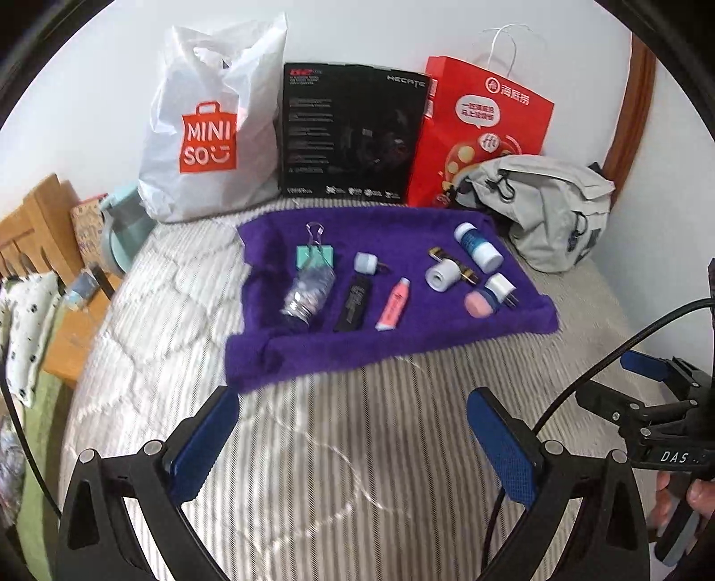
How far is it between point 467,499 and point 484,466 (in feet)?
0.112

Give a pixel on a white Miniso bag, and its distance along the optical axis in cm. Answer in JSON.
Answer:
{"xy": [210, 125], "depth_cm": 25.7}

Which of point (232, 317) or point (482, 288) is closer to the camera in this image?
point (232, 317)

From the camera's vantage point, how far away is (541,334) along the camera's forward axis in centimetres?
29.4

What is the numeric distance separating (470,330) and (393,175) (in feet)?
0.949

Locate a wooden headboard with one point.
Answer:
(31, 223)

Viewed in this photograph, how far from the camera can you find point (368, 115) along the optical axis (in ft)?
1.071

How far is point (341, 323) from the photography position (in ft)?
0.860

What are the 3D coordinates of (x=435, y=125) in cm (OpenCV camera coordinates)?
(12.1, -27.2, 32.6)

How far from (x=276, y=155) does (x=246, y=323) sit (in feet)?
0.949

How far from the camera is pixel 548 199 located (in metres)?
0.302

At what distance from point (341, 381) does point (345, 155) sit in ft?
1.094

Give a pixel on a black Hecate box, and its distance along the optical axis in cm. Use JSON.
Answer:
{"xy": [349, 134], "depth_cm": 34.9}

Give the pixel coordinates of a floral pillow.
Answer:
(27,322)

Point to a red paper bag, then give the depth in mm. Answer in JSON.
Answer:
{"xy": [482, 120], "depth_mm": 306}

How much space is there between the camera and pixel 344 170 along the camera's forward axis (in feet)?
1.307

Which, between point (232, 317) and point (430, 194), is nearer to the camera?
point (232, 317)

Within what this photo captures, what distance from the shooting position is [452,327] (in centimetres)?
24.5

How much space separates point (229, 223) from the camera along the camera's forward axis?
1.246ft

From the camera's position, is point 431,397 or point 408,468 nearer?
point 408,468

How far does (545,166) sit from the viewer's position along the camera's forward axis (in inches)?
10.81

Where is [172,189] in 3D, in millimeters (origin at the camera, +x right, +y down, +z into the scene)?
(-268, -178, 314)
